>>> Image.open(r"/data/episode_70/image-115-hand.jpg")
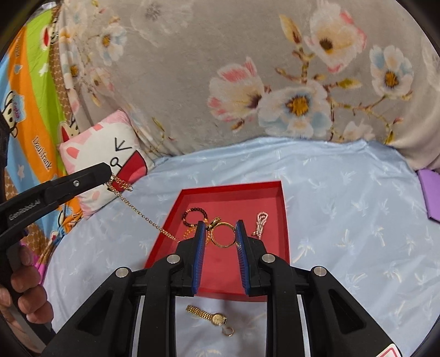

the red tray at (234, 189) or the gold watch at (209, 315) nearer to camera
the gold watch

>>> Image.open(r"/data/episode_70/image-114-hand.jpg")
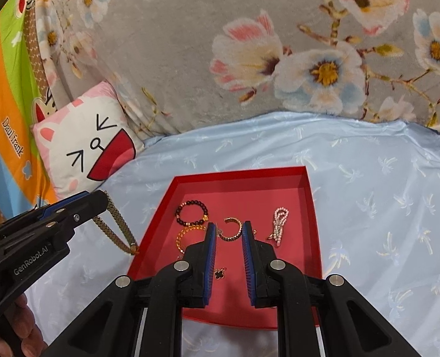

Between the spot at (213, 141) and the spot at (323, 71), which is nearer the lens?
the spot at (323, 71)

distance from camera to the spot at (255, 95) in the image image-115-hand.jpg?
about 41.2 cm

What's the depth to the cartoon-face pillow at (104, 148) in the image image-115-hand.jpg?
about 52.5 cm

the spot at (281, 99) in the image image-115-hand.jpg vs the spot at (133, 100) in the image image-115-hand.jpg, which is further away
the spot at (133, 100) in the image image-115-hand.jpg

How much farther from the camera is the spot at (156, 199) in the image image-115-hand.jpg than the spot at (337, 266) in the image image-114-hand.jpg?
30.0 cm

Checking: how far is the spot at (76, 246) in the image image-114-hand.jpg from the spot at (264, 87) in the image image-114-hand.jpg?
about 59.0 cm

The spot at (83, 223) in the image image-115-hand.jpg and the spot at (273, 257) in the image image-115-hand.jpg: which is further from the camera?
the spot at (83, 223) in the image image-115-hand.jpg

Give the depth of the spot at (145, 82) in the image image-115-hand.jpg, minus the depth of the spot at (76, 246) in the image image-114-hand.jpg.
9.5 cm

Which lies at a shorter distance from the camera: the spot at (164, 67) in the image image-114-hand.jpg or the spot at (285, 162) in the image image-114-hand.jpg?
the spot at (285, 162) in the image image-114-hand.jpg

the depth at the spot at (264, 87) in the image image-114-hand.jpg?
about 40.9 cm

